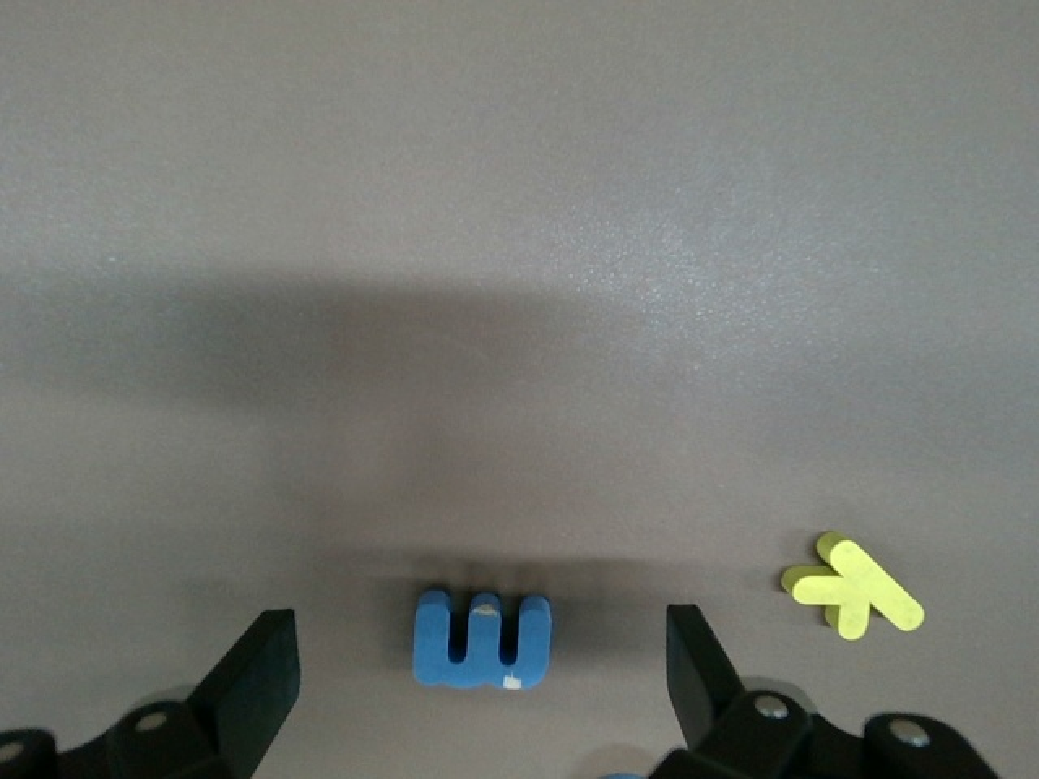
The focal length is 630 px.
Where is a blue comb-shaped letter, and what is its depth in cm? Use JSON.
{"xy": [484, 664], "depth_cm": 16.7}
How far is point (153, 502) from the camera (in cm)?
16.6
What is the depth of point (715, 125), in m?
0.157
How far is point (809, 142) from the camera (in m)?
0.158
